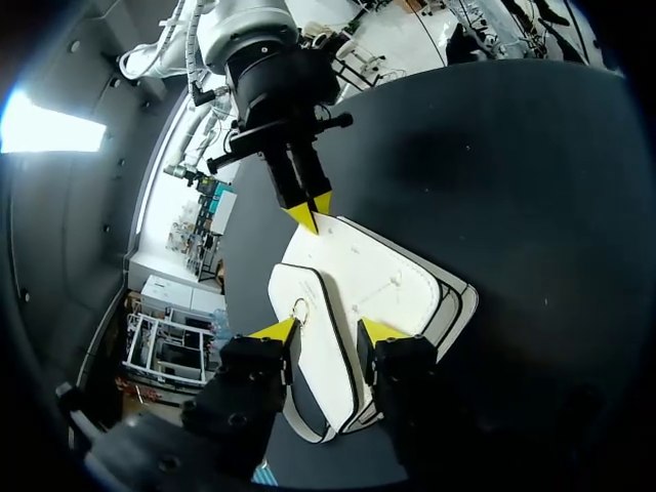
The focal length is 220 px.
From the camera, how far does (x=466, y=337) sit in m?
0.112

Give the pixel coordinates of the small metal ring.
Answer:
[299,305]

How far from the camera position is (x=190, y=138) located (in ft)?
3.768

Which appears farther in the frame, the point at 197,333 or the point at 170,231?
the point at 170,231

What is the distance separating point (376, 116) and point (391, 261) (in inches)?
9.87

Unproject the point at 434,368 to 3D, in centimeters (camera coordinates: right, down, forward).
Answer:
(3.9, 4.5, 6.2)

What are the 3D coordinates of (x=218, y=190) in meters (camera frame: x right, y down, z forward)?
(-1.179, -0.579, 2.090)

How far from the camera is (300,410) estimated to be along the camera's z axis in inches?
8.66

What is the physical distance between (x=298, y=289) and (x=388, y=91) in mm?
308

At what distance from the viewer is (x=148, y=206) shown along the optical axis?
4084 millimetres

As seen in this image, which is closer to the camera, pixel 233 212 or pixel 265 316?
pixel 265 316

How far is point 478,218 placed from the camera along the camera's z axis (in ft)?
0.424

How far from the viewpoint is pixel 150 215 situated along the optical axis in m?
4.167

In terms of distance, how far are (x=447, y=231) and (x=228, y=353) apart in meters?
0.161

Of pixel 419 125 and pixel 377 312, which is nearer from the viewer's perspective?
pixel 377 312

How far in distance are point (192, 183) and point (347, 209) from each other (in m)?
1.604

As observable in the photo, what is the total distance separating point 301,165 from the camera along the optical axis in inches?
7.69

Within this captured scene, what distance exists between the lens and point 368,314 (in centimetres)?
12.7
